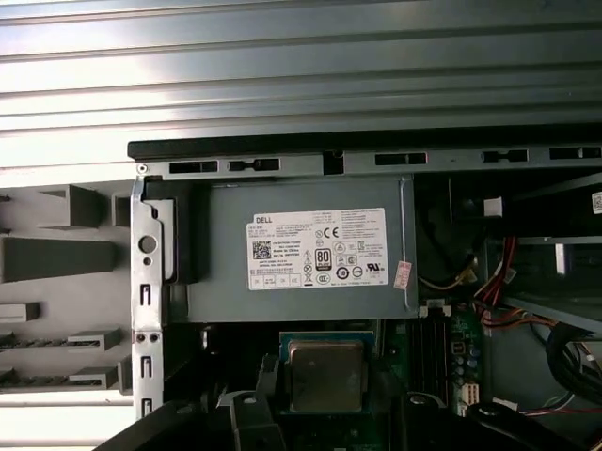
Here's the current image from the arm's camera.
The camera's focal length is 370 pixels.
Euclidean the labelled power supply at pixel column 301, row 248–the point at column 15, row 344: 34.0 centimeters
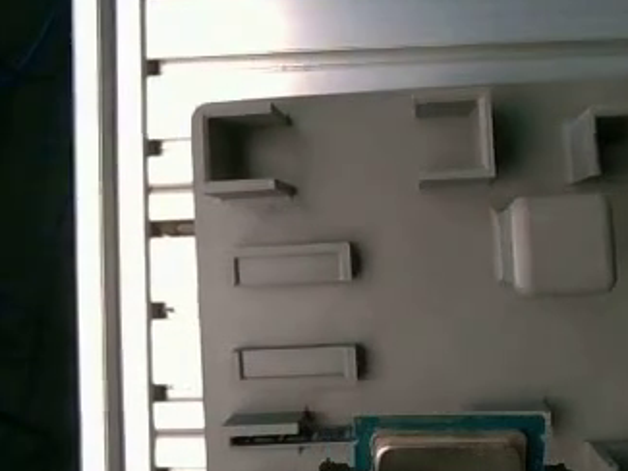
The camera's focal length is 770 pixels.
Euclidean the point at column 55, row 138–the grey holder tray at pixel column 416, row 311: 103.3 centimeters
